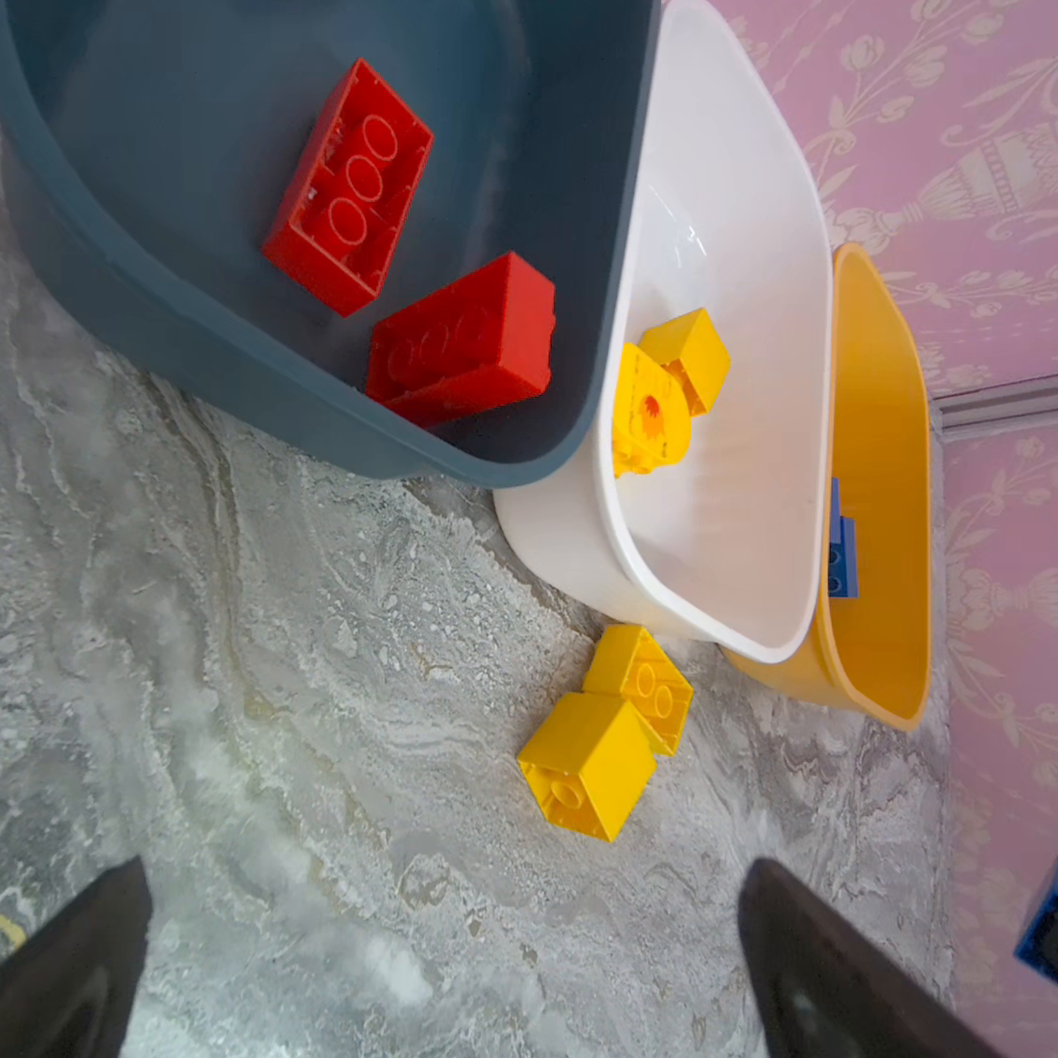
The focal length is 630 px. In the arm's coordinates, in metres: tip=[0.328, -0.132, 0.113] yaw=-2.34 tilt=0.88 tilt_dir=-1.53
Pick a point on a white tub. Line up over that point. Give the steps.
White tub: pixel (686, 547)
Where the gripper would land: (194, 773)
Gap right in the image ≈ 0.242 m
Gap up in the image ≈ 0.073 m
Image right, in the arm's axes = (cos(yaw), sin(yaw)) = (cos(-2.34), sin(-2.34)) = (-0.696, -0.718)
Image up, in the arm's axes = (-sin(yaw), cos(yaw)) = (0.718, -0.696)
Move = gap right × image right + gap up × image up = 0.242 × (-0.696, -0.718) + 0.073 × (0.718, -0.696) = (-0.116, -0.225) m
Target = tip + move = (0.328, -0.132) + (-0.116, -0.225) = (0.212, -0.357) m
Length of the move = √((-0.116)² + (-0.225)²) = 0.253 m
Lined up before the move (within 0.02 m)? 0.253 ≥ 0.02, so no
